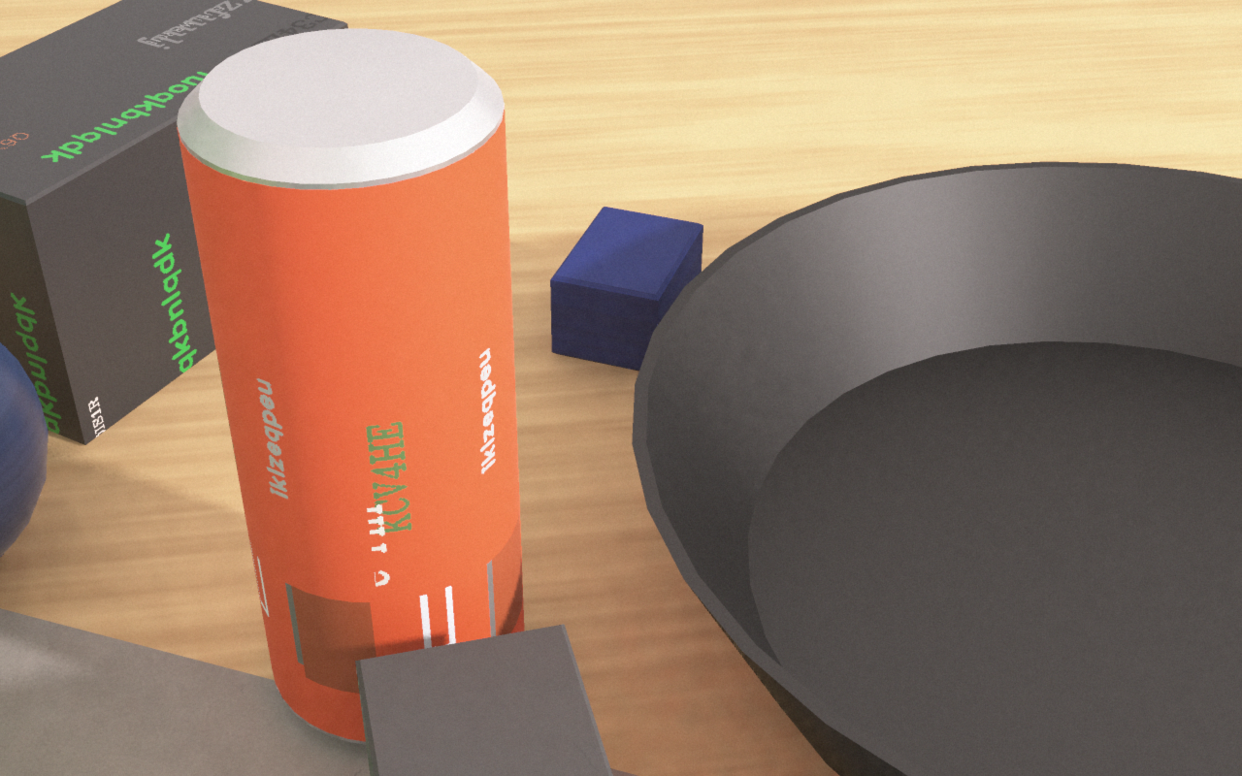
How far into the scene is the can seen at (362, 346), counting from the camera?

The depth at the can seen at (362, 346) is 25.1 cm.

What's farther from the viewpoint: the block seen at (621, 284) or the surface at (329, 727)?

When the block seen at (621, 284) and the surface at (329, 727) are compared by camera distance, the farther is the block seen at (621, 284).

What is the Euclidean distance between the can seen at (362, 346) and the block seen at (621, 284)?

distance from the can seen at (362, 346) to the block seen at (621, 284) is roughly 16.3 cm

distance camera the surface at (321, 108)

Measured from the camera, the surface at (321, 108) is 24.5 cm away.

